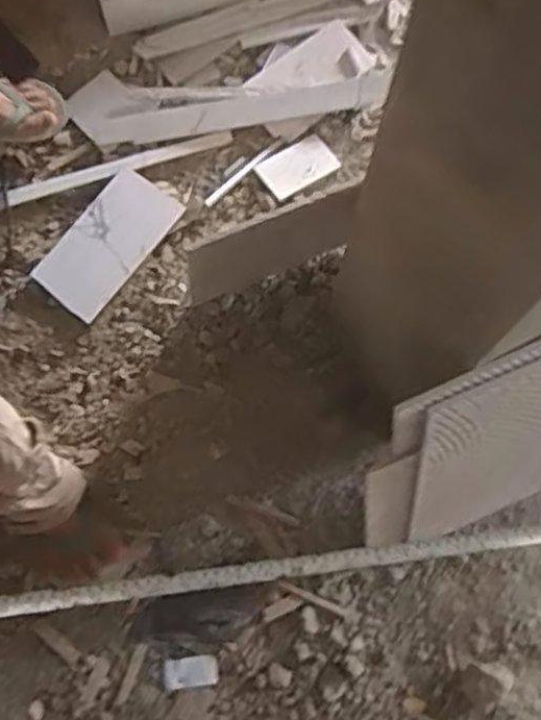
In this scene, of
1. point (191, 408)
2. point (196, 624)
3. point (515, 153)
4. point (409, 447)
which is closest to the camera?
point (515, 153)

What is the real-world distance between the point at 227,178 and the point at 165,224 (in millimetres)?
137

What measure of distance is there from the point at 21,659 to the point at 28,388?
405 millimetres

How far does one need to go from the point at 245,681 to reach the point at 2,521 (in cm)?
41.9

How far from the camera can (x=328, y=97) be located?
1.34 meters

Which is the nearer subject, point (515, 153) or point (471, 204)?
point (515, 153)

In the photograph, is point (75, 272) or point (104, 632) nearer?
point (104, 632)

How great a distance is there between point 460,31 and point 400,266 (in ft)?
1.09

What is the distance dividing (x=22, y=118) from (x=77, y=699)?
35.52 inches

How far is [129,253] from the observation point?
1.26 meters

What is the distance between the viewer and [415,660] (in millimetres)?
1119

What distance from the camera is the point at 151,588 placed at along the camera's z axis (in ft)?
2.16

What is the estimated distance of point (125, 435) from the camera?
3.894ft

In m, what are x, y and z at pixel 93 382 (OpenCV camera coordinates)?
(-0.283, 0.037, 1.212)

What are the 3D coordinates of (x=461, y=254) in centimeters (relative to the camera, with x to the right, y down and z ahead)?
(17.5, -9.7, 70.1)

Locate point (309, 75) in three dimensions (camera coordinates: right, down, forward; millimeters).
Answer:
(68, -502, 1348)

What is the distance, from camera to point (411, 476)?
935 millimetres

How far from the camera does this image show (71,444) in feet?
3.88

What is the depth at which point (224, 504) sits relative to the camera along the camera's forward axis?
115.4 cm

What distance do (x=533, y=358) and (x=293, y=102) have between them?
73.7cm

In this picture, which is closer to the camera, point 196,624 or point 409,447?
point 409,447

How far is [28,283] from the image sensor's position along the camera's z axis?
1248 mm

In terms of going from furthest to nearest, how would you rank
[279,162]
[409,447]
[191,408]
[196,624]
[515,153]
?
1. [279,162]
2. [191,408]
3. [196,624]
4. [409,447]
5. [515,153]
